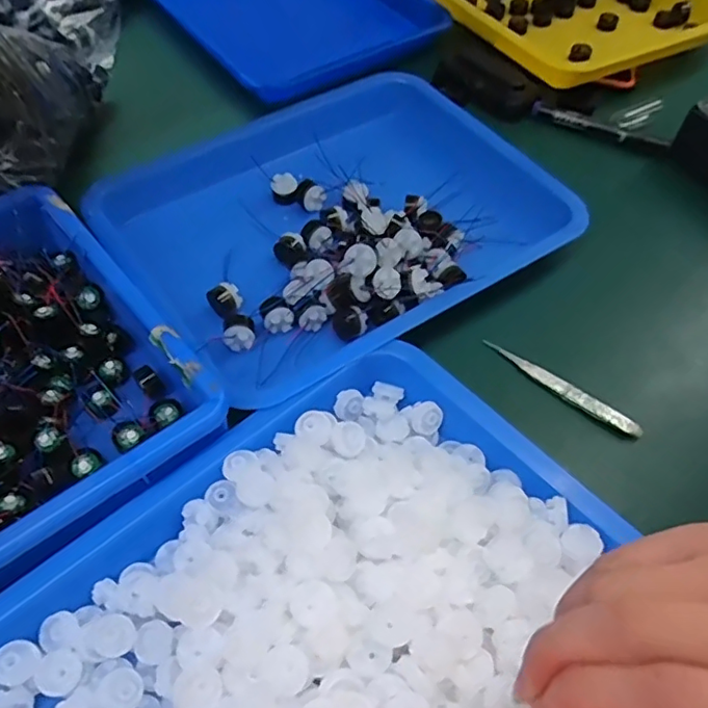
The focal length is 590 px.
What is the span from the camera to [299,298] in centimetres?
42.4

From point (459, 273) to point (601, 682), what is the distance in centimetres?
33.4

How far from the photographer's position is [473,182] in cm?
51.2

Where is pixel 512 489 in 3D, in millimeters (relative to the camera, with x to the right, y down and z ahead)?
(88, 75, 321)

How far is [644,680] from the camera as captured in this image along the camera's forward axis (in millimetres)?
131

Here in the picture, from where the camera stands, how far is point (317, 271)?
1.393 ft

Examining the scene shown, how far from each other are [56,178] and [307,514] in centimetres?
34.9

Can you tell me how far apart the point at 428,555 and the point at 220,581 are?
0.101 m

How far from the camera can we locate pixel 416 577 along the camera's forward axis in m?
0.272

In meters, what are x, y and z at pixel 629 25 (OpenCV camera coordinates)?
(0.291, -0.343, 0.657)

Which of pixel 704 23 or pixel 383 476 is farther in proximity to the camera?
pixel 704 23

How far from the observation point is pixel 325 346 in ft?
1.370

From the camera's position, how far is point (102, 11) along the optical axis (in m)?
0.647

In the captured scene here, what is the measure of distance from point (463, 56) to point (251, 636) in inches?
22.16

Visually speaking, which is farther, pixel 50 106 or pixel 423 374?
pixel 50 106

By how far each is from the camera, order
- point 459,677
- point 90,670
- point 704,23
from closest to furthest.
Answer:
point 459,677
point 90,670
point 704,23

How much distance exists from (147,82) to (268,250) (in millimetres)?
278

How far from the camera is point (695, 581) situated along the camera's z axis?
0.151 meters

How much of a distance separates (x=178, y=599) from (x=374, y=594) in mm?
95

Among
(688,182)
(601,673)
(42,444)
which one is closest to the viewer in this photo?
(601,673)

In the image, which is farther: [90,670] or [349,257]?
[349,257]

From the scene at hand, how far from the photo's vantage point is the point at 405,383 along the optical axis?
383 mm

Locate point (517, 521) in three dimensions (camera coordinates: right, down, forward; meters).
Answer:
(0.086, 0.089, 0.304)
